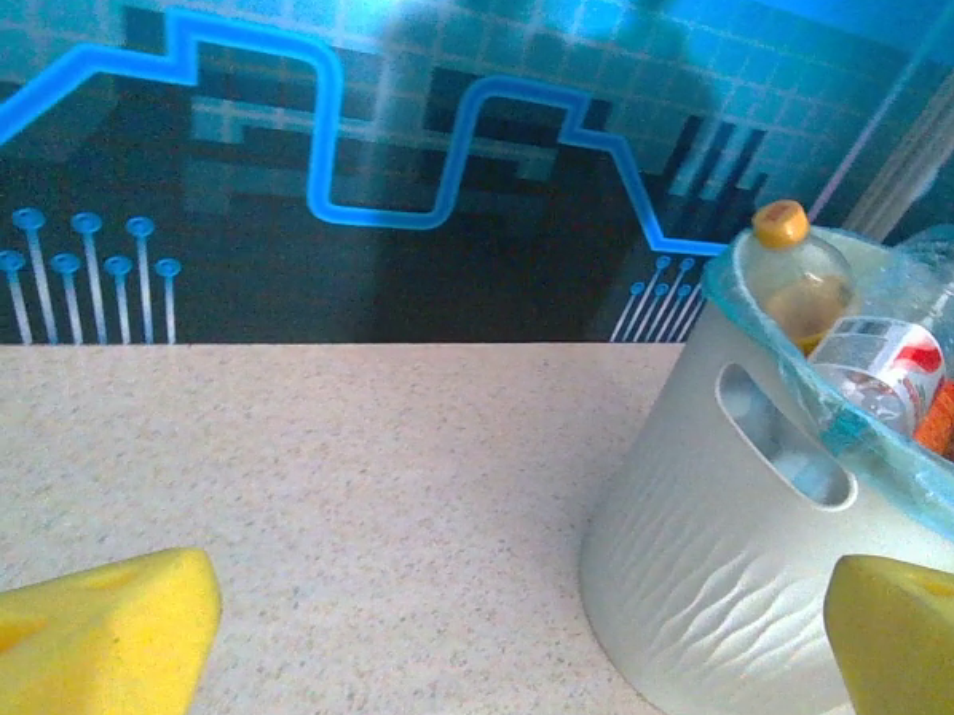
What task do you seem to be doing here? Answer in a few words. Putting trash in a bin
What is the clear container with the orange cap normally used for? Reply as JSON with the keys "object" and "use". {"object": "bottle", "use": "holding liquids such as drinks"}
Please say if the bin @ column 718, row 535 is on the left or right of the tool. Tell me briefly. Right.
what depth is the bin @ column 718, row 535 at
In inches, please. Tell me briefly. Depth: 13.8 inches.
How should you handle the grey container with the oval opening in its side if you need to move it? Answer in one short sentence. Grip it by the handle hole and keep it upright so nothing spills out.
